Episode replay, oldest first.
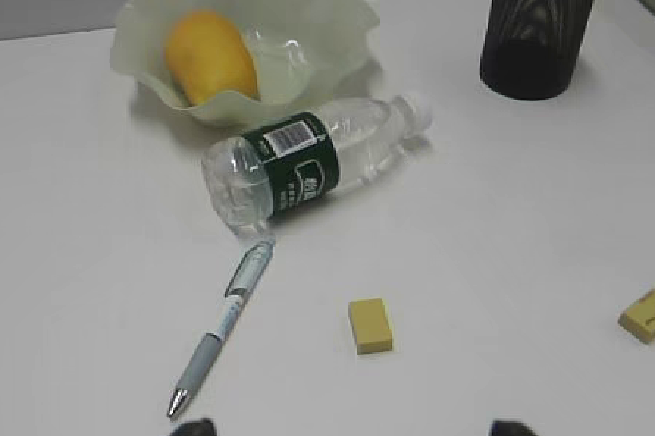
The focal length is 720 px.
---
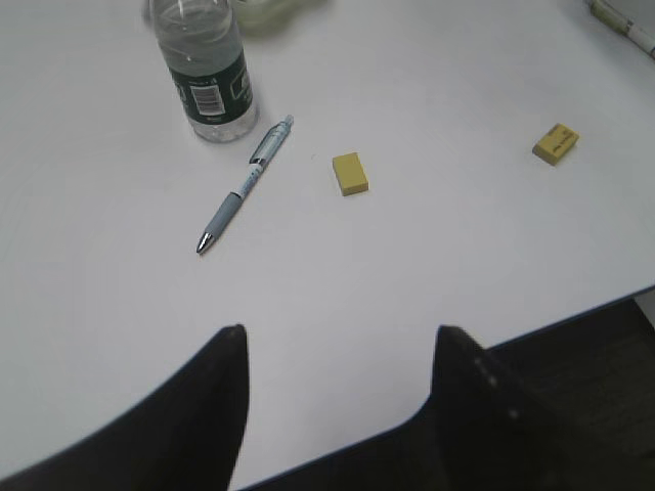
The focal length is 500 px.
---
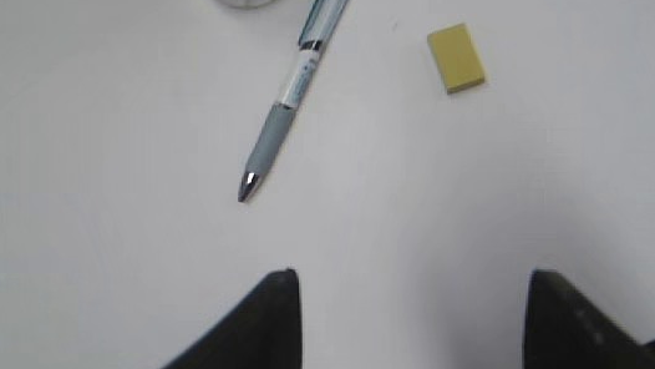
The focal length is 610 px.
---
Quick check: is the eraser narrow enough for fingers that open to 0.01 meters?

No.

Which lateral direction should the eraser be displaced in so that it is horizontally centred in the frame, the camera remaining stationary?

Left.

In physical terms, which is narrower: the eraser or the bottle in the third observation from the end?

The eraser.

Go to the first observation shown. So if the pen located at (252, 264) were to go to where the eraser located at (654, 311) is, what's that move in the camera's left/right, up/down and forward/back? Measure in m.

Right: 0.245 meters, down: 0.029 meters and back: 0.036 meters.

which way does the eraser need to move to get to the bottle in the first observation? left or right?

Left.

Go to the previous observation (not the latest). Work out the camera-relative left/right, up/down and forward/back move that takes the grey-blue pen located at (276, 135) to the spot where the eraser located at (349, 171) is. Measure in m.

Right: 0.061 meters, down: 0.034 meters and back: 0.031 meters.

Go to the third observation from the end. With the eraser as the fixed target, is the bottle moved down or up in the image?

Down.

